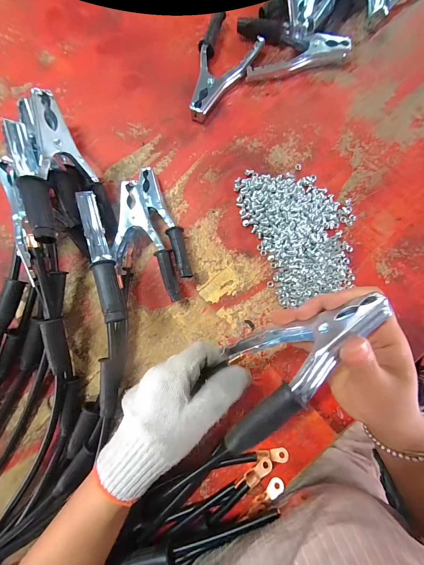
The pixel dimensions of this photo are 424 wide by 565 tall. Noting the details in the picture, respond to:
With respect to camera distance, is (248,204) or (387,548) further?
(248,204)

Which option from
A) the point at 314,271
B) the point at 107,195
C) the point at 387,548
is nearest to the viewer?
the point at 387,548

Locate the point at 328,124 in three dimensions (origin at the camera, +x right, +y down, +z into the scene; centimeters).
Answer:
(15.7, -21.2, 33.6)

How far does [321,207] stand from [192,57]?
270 mm

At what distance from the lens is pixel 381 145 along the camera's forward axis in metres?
0.334

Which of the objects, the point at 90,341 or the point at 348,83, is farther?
the point at 348,83

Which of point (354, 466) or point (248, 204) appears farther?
point (354, 466)

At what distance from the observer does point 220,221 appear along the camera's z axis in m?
0.322

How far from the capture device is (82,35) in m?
0.356

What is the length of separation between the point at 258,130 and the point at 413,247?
0.253 metres

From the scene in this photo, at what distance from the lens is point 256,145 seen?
1.096 feet

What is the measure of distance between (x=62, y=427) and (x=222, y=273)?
0.841ft

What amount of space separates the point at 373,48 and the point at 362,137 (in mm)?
137

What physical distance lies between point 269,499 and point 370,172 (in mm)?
417

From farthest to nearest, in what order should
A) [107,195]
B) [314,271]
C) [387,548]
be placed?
[107,195], [314,271], [387,548]

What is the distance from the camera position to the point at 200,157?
332mm

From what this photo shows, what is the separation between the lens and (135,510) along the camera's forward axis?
27.1cm

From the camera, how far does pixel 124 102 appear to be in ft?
1.123

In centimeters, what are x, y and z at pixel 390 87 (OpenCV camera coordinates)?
(24.4, -26.7, 34.2)

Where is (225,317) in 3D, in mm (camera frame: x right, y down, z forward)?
(17, 43, 310)

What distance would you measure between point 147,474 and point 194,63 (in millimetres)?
472

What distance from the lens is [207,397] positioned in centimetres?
20.6

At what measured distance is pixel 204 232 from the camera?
0.321 m
